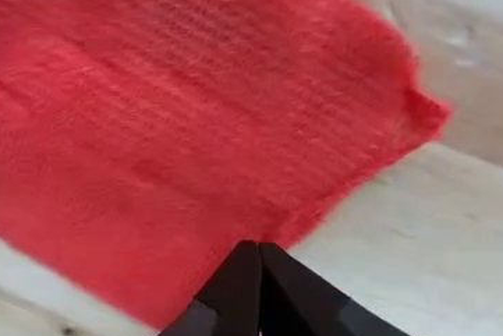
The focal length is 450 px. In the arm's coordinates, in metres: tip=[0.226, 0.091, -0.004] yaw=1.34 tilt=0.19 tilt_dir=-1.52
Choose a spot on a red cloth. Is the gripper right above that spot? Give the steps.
Red cloth: pixel (123, 85)
Going straight down, the gripper lands at: (263, 249)
Error right in the image ≈ -0.032 m
Error up in the image ≈ 0.041 m
Image right, in the arm's axes = (cos(yaw), sin(yaw)) = (cos(1.34), sin(1.34)) = (0.229, 0.973)
Image up, in the arm's axes = (-sin(yaw), cos(yaw)) = (-0.973, 0.229)
Move = error right × image right + error up × image up = -0.032 × (0.229, 0.973) + 0.041 × (-0.973, 0.229) = (-0.047, -0.022) m
New position = tip + move = (0.226, 0.091) + (-0.047, -0.022) = (0.179, 0.069) m
Length of the move = √((-0.047)² + (-0.022)²) = 0.052 m
Lined up (within 0.02 m)? 0.052 ≥ 0.02, so no
